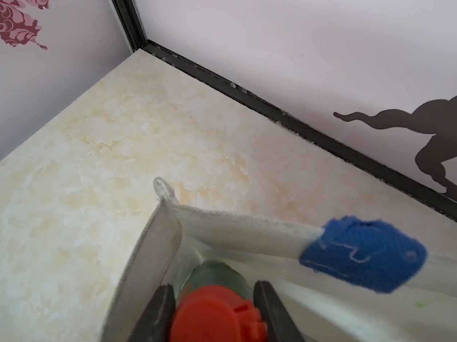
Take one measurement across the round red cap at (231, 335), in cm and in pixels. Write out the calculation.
True size ~ 2.8 cm
Opposite edges: (169, 335), (266, 335)
Size in pixels = 266 - 169 = 97 px
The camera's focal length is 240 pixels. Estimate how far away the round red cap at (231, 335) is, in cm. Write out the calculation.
Depth = focal length * true size / size in pixels = 240 * 2.8 / 97 = 6.9 cm
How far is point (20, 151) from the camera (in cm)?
43.4
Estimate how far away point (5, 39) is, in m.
0.40
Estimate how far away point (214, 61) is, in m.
0.49
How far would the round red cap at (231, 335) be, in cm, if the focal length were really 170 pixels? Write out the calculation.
Depth = focal length * true size / size in pixels = 170 * 2.8 / 97 = 4.9 cm
